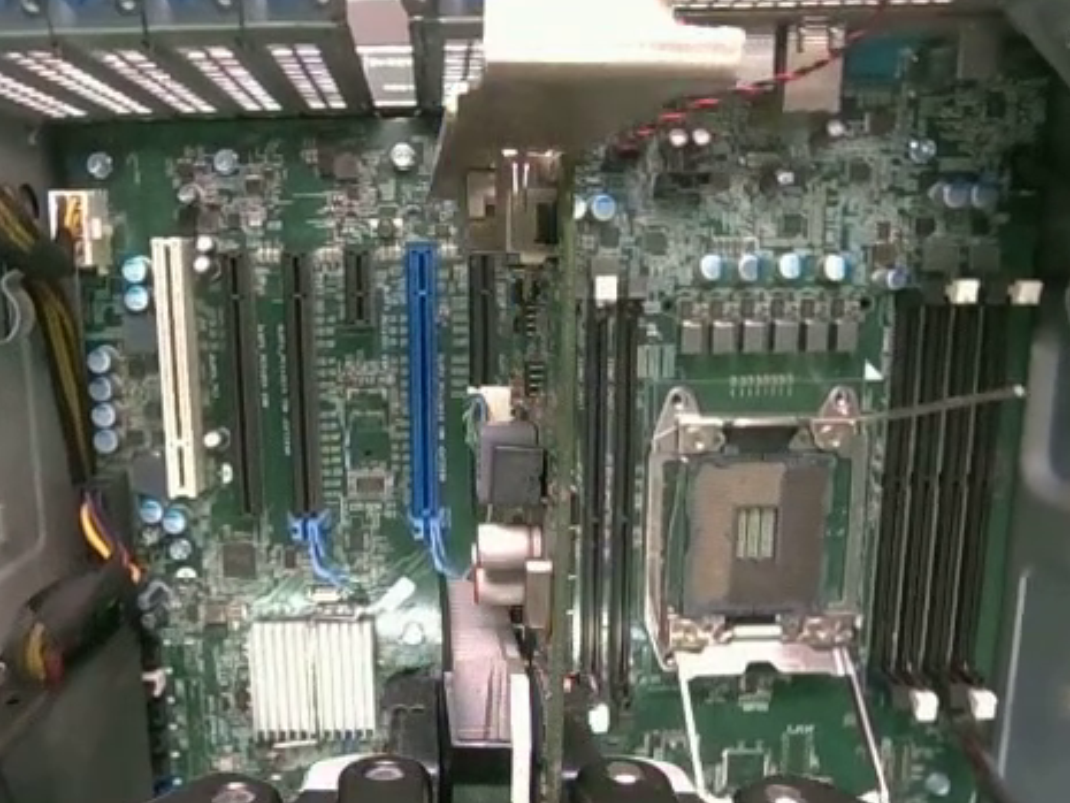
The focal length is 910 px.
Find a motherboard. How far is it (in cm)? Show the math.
Location: (705, 436)
Opposite edges: (92, 405), (1017, 440)
Size in pixels = √((1017 − 92)² + (440 − 405)²) = 926 px
Physical size ≈ 31.7 cm
Distance = focal length × physical size / size in pixels = 910 × 31.7 / 926 = 31.2 cm
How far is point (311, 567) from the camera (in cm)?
32.1
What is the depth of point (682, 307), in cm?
30.4
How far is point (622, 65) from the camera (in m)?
0.079
